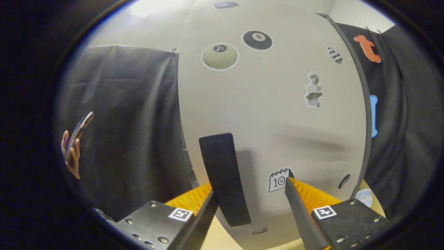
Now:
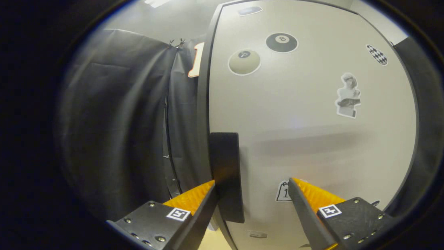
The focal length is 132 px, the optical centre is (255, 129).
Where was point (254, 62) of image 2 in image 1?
[231, 58]
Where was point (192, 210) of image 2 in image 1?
on the gripper
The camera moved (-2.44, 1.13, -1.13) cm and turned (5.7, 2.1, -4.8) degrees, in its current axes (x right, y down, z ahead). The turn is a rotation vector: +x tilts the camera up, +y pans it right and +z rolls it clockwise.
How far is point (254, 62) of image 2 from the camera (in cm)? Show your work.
Match in image 1: (231, 58)
Lens distortion: too large to triangulate
Depth by eye ≈ 14.4 cm
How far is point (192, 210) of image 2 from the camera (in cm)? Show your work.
Match in image 1: it moves with the camera, so can't triangulate
Depth by eye ≈ 7.7 cm
